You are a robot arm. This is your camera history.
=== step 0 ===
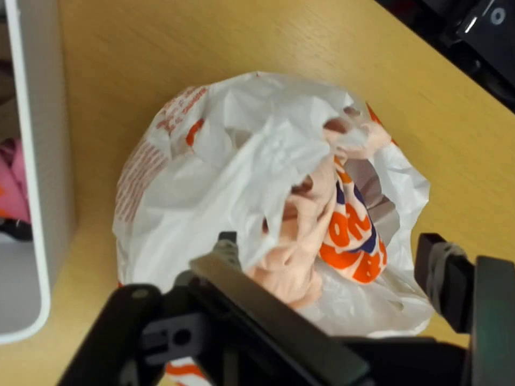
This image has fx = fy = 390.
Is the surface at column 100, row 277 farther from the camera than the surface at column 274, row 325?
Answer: yes
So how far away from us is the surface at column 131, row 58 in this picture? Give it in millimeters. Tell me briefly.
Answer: Looks like 376 millimeters.
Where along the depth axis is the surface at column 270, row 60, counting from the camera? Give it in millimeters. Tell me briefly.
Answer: It's roughly 405 millimeters from the lens.
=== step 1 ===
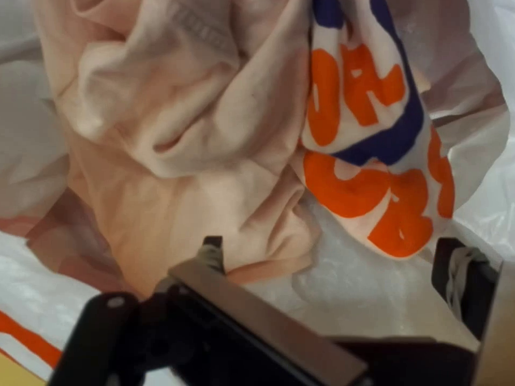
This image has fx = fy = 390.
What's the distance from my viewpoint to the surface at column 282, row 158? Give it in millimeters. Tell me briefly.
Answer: That's 177 millimeters.
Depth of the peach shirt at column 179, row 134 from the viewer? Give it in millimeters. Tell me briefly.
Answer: Estimated at 164 millimeters.
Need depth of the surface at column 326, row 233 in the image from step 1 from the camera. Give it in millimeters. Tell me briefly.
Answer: The depth is 227 millimeters.
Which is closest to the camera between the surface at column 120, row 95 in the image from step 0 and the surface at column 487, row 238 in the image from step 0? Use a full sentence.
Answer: The surface at column 120, row 95 in the image from step 0 is closer.
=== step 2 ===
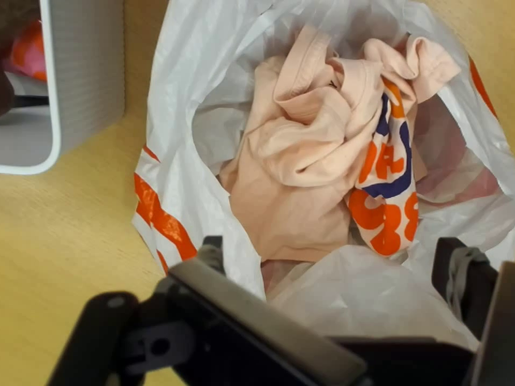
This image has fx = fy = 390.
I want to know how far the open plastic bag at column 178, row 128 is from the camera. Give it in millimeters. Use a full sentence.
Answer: The camera is 304 millimeters from the open plastic bag at column 178, row 128.
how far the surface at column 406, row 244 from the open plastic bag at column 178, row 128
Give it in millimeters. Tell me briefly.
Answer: Roughly 207 millimeters.
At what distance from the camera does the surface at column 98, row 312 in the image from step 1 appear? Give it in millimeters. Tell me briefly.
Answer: I'd say 99 millimeters.
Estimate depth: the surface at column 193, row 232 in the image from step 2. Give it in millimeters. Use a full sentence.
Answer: The camera is 317 millimeters from the surface at column 193, row 232 in the image from step 2.
